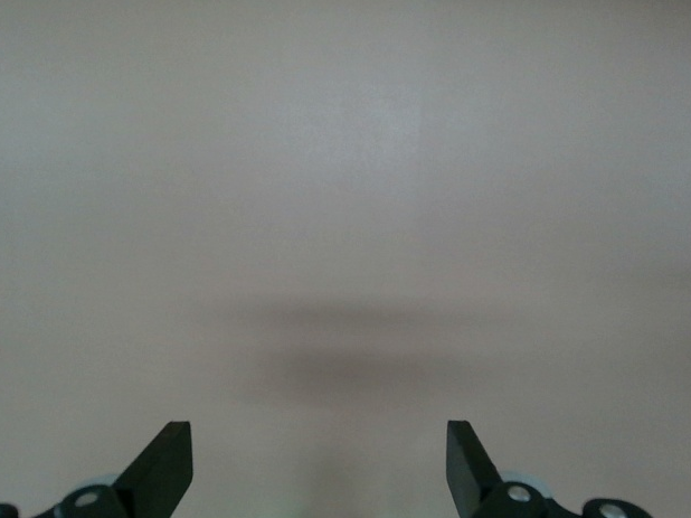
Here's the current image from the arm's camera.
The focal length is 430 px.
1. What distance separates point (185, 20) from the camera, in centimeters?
The distance between the lens and point (185, 20) is 59.0 cm.
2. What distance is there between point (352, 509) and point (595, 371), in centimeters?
The distance separating point (352, 509) and point (595, 371) is roughly 42.1 cm.
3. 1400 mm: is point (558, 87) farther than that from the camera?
Nope.
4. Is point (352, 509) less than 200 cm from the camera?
Yep.
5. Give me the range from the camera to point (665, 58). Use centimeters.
The distance between the lens and point (665, 58) is 55.4 cm.
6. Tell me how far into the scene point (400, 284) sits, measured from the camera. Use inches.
The camera sees point (400, 284) at a depth of 24.3 in.
